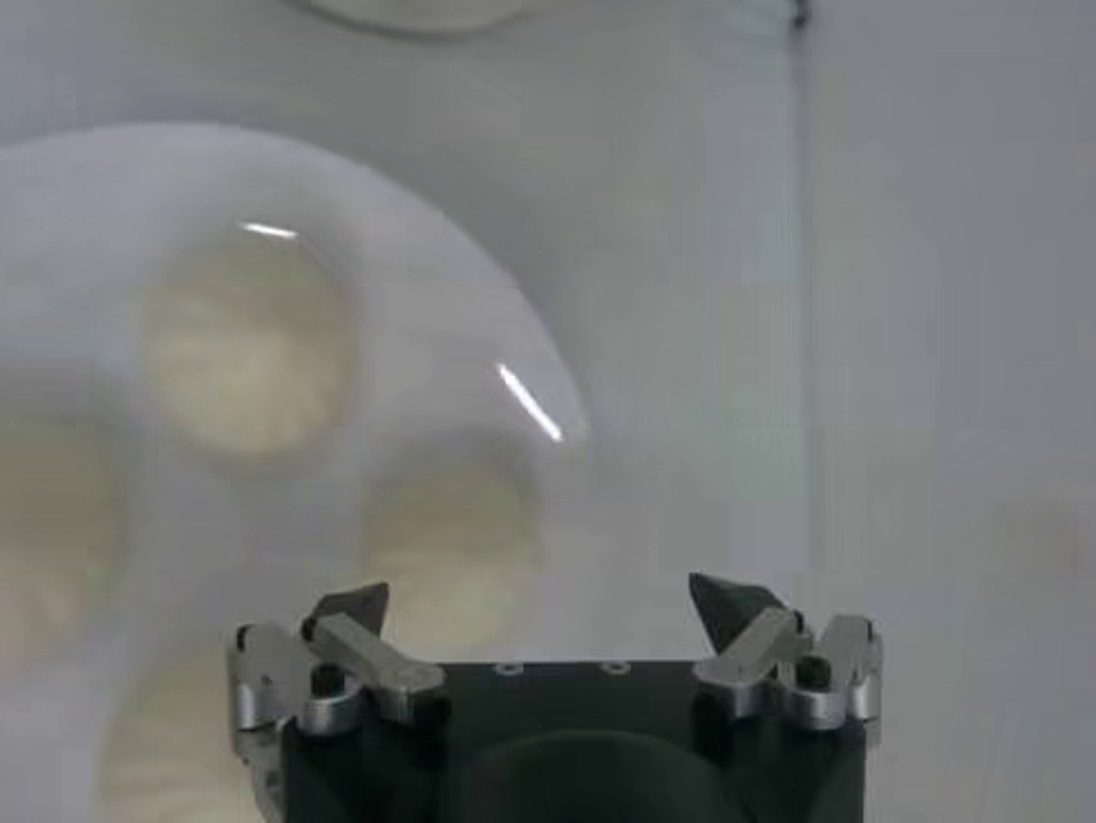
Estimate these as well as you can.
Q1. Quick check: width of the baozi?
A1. Probably around 8.4 cm.

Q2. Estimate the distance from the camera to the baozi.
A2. Roughly 29.2 cm.

